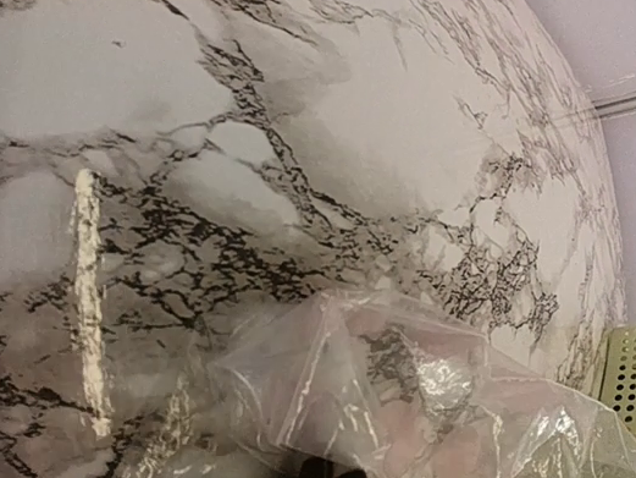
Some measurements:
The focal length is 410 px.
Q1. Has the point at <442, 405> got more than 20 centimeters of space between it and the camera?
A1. no

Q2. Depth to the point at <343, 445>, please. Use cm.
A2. about 8.7 centimeters

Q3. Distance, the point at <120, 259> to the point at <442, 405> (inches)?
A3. about 4.6 inches

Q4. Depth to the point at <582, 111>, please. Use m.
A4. about 0.493 meters

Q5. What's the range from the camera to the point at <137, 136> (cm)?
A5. about 7.7 centimeters

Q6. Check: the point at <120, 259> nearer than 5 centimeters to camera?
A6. no

